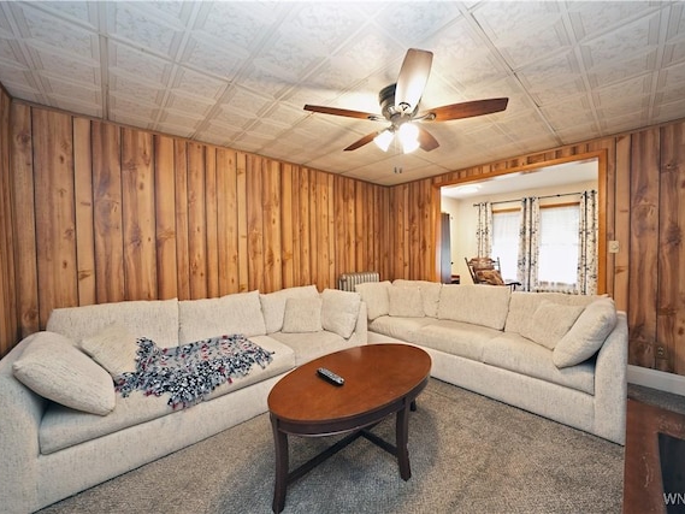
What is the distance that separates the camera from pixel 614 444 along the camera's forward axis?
1.79 metres

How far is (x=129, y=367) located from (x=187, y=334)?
0.66 metres

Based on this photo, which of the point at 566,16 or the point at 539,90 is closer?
the point at 566,16

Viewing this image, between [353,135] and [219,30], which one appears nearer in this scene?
[219,30]

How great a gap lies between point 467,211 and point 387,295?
4.35 m

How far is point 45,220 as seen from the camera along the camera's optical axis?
228 cm

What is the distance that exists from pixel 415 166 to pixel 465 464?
3.27 meters

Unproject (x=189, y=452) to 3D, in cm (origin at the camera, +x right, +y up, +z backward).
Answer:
(-99, -127, -187)

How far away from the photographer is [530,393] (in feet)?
7.07

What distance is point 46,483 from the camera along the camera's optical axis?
148cm

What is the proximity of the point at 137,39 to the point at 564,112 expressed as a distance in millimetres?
3014

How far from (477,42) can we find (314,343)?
253 cm

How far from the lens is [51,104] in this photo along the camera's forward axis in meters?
2.21

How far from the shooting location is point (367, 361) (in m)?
2.06

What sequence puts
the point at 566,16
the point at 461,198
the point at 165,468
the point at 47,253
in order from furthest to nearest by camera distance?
the point at 461,198 → the point at 47,253 → the point at 165,468 → the point at 566,16

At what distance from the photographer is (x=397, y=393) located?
5.23ft

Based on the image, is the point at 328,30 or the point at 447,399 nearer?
the point at 328,30

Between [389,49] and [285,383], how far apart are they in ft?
6.65

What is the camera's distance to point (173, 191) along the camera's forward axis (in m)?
2.88

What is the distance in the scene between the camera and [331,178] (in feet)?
13.8

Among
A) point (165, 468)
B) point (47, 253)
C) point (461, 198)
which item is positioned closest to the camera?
point (165, 468)

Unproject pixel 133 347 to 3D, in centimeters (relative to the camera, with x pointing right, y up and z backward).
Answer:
(-151, -65, -209)

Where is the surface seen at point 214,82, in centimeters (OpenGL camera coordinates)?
(-85, 117, -192)
